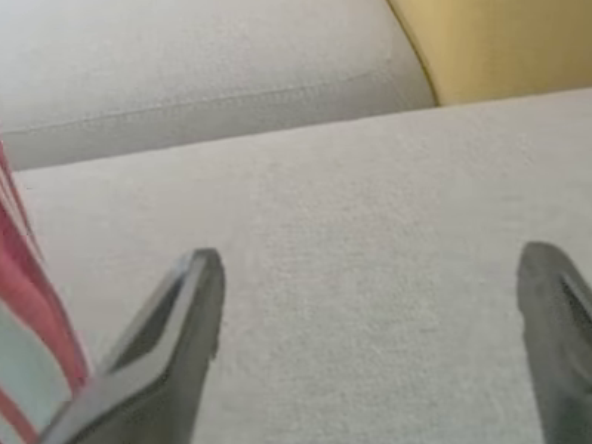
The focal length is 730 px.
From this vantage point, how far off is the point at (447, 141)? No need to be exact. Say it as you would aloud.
Forty-two centimetres.
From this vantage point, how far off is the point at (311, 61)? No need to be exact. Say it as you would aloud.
Sixty-five centimetres.
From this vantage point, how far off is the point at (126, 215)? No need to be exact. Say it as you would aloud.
Thirty-nine centimetres.
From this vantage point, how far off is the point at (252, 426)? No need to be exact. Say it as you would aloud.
Twenty-five centimetres.
